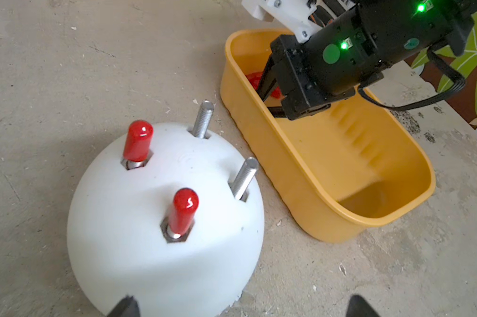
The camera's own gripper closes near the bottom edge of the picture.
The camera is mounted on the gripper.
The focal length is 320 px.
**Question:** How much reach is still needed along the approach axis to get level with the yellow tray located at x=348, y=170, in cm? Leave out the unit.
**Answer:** 26.0

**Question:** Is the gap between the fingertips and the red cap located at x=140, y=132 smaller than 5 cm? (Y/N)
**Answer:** N.

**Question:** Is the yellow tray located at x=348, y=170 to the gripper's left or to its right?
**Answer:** right

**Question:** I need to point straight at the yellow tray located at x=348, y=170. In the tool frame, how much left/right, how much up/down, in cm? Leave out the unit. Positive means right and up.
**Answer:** 12.3, -11.7

